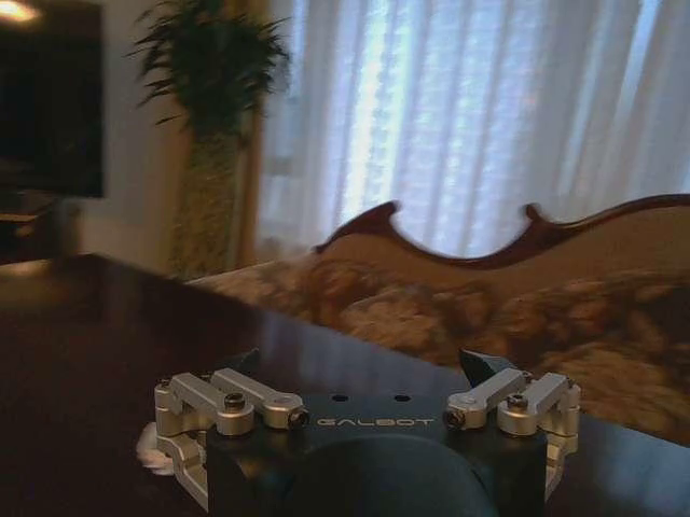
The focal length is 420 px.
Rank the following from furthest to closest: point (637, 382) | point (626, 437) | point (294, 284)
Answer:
point (294, 284)
point (637, 382)
point (626, 437)

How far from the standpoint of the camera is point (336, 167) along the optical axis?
2.507m

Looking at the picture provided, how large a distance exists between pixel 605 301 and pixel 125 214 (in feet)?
8.221

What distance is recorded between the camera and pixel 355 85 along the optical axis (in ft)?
7.816

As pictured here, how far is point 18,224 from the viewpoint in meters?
1.918

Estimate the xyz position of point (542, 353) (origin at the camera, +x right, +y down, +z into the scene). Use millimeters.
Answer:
(606, 281, 1259)

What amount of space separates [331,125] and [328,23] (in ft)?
1.886

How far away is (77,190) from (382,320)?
5.563 feet

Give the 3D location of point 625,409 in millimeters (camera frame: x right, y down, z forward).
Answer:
(697, 367, 1021)

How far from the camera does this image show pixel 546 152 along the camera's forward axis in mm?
2017

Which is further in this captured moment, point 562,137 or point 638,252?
point 562,137

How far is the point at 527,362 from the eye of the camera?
50.06 inches

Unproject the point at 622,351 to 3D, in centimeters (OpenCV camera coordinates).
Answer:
(78.0, 25.4, 115.7)

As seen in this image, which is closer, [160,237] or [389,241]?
[389,241]

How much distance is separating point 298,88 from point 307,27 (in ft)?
1.142

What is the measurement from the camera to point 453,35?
2116 mm

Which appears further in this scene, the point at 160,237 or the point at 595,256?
the point at 160,237

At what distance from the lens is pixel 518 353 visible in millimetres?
1297

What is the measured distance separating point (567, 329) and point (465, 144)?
3.980 ft

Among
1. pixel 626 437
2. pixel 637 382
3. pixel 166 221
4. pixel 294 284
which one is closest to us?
pixel 626 437

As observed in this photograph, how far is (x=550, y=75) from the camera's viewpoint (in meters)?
1.965

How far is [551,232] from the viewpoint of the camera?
1.527 m

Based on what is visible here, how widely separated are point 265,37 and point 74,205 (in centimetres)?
142.6
